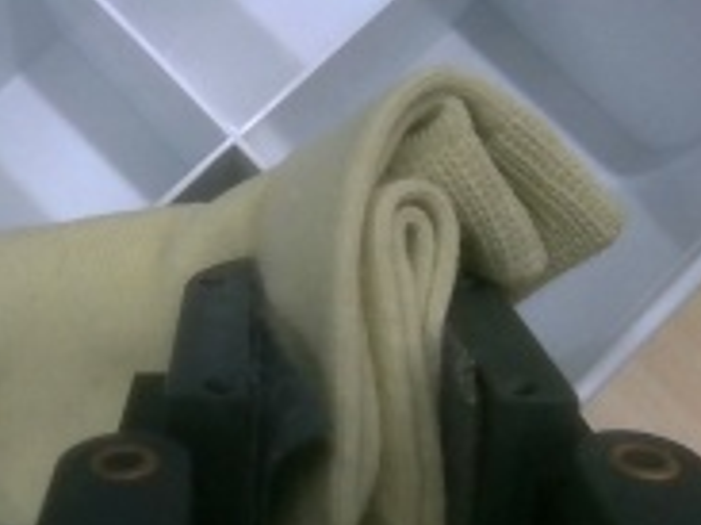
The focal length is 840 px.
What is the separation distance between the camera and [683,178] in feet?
0.615

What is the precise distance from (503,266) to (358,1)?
0.126 m

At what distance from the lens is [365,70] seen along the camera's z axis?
0.167 meters

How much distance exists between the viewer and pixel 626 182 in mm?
201

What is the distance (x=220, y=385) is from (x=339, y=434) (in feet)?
0.046

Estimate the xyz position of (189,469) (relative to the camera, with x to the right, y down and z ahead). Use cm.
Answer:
(-1.3, 1.7, 6.5)

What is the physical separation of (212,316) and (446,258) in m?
0.026

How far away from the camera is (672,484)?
0.067 metres

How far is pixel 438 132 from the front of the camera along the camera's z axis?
92 millimetres

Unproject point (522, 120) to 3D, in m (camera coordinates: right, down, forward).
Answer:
(0.018, -0.015, 0.093)

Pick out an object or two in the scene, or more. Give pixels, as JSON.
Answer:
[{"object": "folded sock", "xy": [82, 342]}]

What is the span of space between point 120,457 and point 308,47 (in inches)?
5.85

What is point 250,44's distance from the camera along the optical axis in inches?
7.76

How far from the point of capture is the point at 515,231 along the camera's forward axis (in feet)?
0.309

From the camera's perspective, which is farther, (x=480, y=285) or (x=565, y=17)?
(x=565, y=17)

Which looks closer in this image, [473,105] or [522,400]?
[522,400]

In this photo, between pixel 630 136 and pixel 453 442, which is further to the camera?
pixel 630 136

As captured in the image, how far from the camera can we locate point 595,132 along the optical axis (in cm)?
20.2
